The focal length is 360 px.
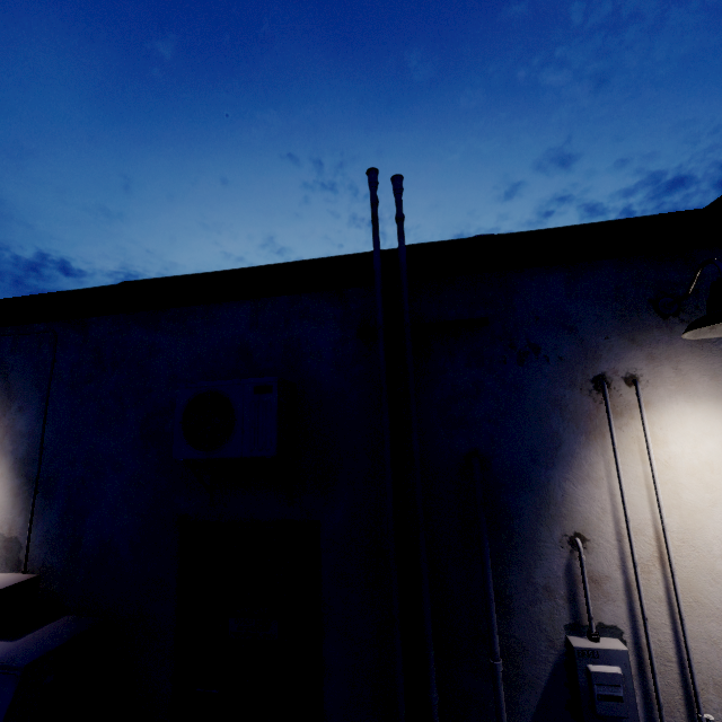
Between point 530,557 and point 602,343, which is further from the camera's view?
point 602,343

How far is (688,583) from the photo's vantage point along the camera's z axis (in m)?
2.20

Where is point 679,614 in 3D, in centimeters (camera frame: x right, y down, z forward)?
(189, 150, 214)

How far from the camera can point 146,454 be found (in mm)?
3033

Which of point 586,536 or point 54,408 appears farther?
point 54,408

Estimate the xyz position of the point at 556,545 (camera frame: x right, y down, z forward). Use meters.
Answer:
(1.28, 1.21, 2.36)

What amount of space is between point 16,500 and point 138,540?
130 cm

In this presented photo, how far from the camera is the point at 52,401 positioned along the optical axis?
331 cm

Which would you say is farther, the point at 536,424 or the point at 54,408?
the point at 54,408

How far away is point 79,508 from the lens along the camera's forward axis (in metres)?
3.05

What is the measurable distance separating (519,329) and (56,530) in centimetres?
411

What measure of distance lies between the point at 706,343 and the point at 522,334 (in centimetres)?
116

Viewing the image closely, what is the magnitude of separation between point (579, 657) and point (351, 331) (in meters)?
2.53

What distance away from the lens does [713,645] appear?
6.95 feet

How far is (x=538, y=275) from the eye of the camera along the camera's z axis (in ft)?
8.89

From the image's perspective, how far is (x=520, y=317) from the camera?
268 cm

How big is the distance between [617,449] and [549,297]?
44.4 inches

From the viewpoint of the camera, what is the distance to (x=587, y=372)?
2523mm

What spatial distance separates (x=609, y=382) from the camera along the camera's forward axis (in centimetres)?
248

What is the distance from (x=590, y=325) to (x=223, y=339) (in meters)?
2.87

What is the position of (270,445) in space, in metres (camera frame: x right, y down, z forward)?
(-0.61, 0.56, 2.41)
